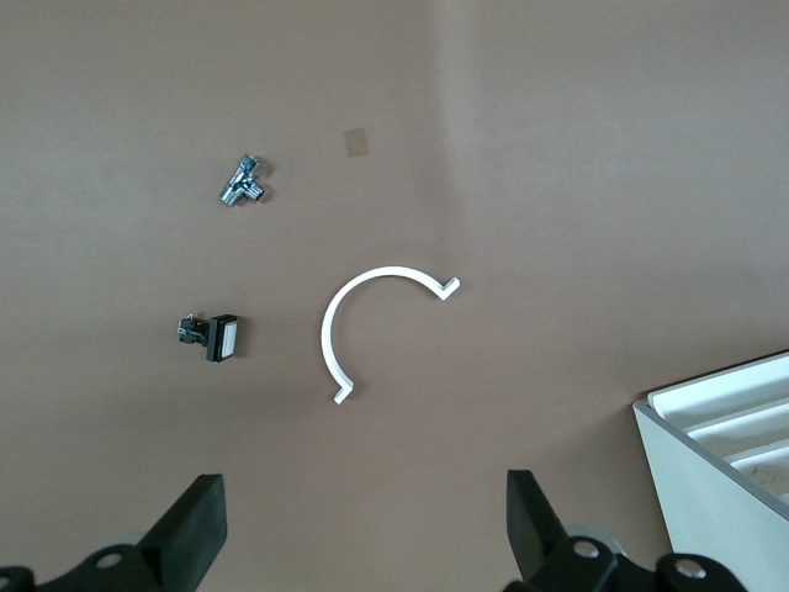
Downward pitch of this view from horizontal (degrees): 82°
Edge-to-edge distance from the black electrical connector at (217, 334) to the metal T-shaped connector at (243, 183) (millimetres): 123 millimetres
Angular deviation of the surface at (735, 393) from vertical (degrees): 80°
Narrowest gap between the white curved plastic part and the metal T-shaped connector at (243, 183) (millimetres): 136 millimetres
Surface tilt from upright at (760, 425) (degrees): 15°
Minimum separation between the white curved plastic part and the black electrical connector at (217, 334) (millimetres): 96 millimetres
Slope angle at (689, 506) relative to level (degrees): 89°
